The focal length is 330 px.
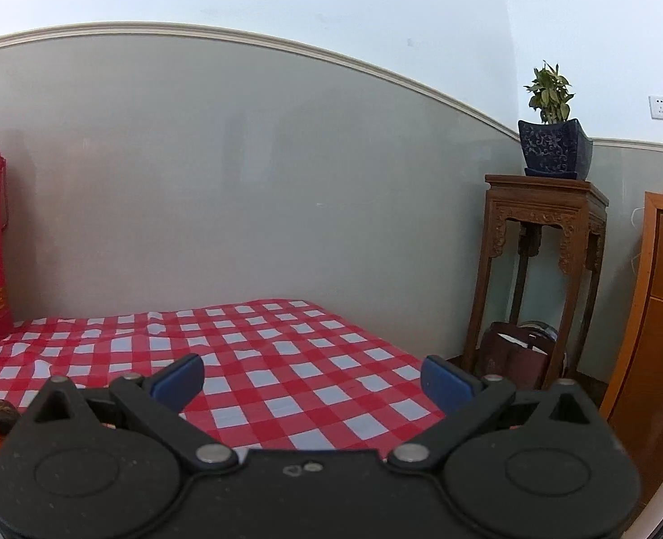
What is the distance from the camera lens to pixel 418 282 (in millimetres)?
880

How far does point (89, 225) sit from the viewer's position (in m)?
0.46

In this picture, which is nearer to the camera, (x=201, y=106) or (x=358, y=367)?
(x=358, y=367)

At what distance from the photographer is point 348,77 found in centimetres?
67.5

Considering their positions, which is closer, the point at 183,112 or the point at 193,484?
the point at 193,484

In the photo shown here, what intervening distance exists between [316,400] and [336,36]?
76.6 centimetres

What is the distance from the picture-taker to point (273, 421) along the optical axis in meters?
0.28

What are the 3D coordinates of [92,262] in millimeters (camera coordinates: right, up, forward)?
(-412, 15, 475)

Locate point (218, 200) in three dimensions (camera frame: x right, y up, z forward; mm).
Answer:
(-206, 128, 582)

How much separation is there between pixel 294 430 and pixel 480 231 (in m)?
0.93

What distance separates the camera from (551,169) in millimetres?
717

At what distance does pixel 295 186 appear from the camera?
25.86 inches

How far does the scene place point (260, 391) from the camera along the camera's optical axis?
33.3cm

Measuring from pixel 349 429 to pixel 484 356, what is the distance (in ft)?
2.34

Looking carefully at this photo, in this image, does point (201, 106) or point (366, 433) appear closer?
point (366, 433)

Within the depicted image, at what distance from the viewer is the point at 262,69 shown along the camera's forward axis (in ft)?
1.89
